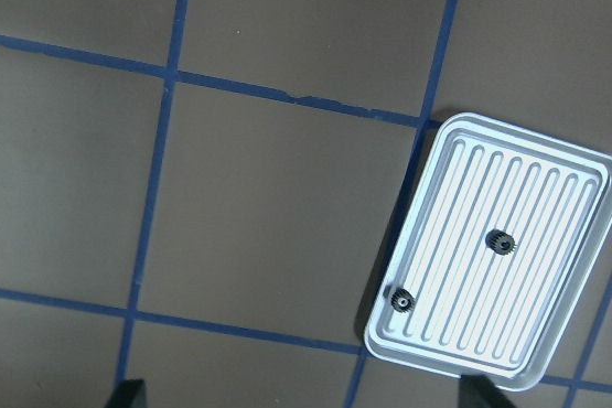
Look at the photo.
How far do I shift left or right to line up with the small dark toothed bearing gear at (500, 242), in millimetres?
It comes to 220 mm to the right.
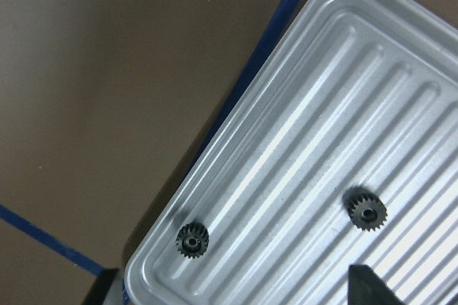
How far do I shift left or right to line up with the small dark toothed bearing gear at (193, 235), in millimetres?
It comes to 20 mm to the left.
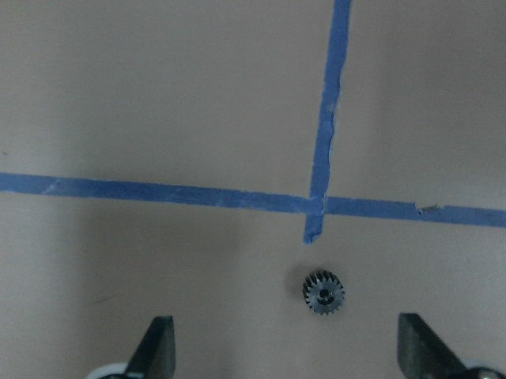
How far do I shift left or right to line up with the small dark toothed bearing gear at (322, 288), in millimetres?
It comes to 23 mm to the right.
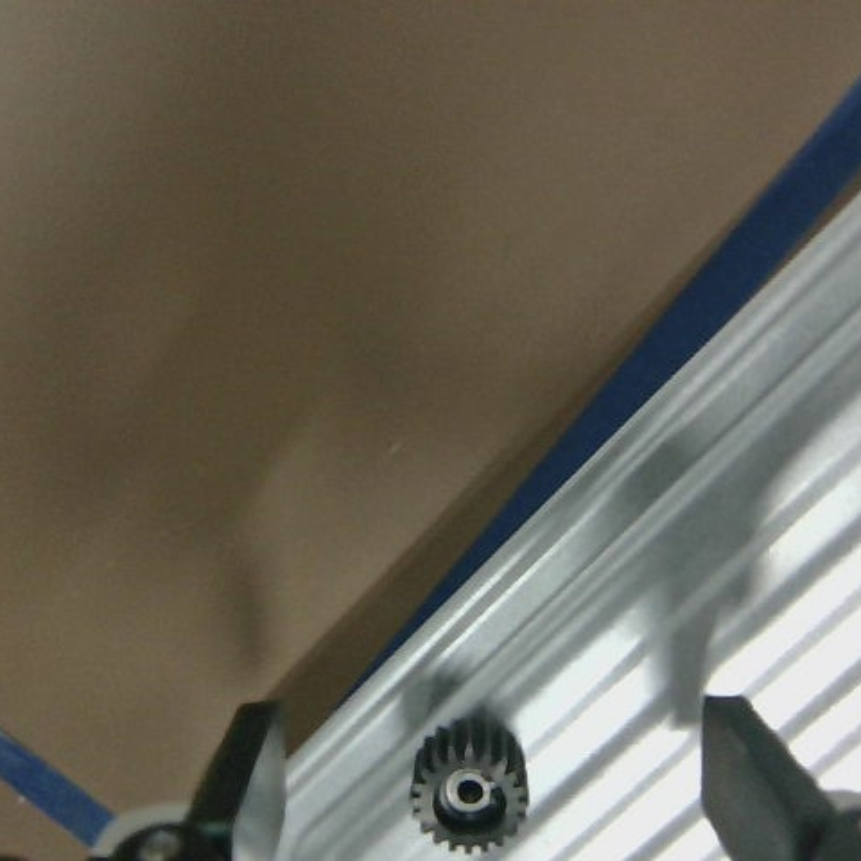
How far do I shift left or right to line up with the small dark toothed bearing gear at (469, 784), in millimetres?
It comes to 4 mm to the left.
